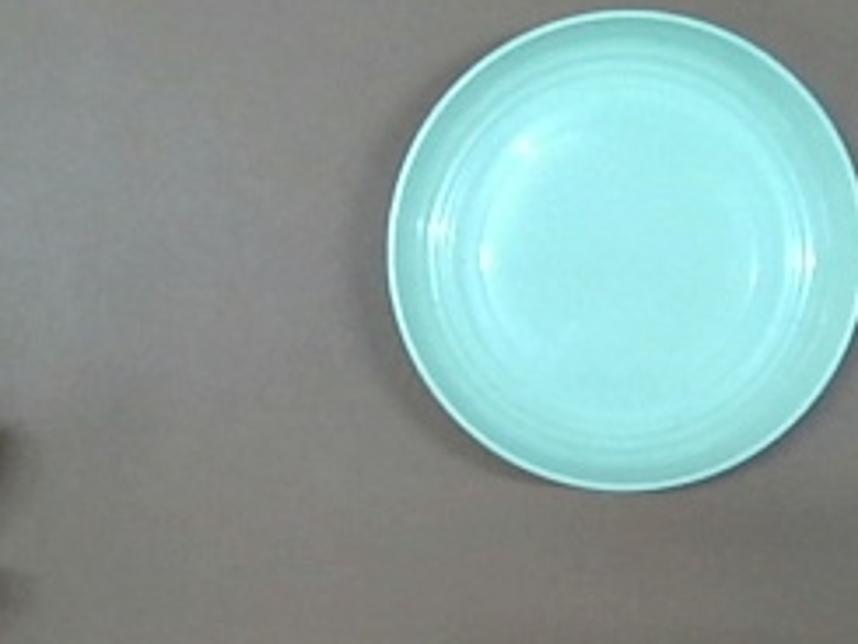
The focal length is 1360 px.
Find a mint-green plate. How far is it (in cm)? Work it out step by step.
Location: (632, 225)
Edge pixels: (628, 12), (628, 488)
Size in the image = 488 − 12 = 476 px
Physical size ≈ 19.8 cm
Depth = focal length × physical size ÷ size in the image = 1360 × 19.8 ÷ 476 = 56.6 cm
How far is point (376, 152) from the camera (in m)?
0.586
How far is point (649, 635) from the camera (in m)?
0.593
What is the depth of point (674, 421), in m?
0.579
